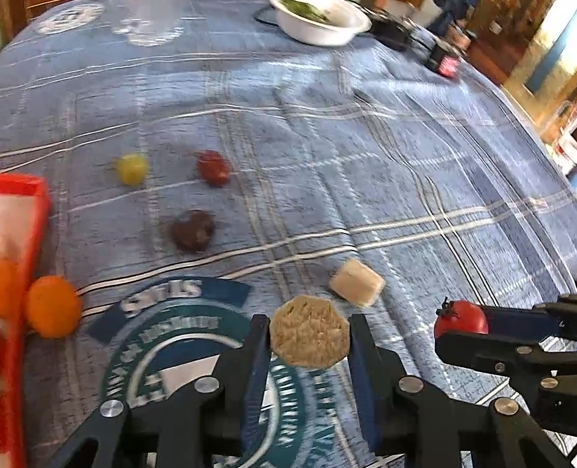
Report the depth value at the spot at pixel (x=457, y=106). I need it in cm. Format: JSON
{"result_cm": 41.0}
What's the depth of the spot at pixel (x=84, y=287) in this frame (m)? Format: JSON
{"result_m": 0.169}
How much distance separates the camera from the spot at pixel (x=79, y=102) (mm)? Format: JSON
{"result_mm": 240}
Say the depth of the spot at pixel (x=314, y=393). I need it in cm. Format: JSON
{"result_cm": 16.8}
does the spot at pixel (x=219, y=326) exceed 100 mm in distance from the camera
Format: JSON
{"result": true}
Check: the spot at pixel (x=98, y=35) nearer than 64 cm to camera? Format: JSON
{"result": true}
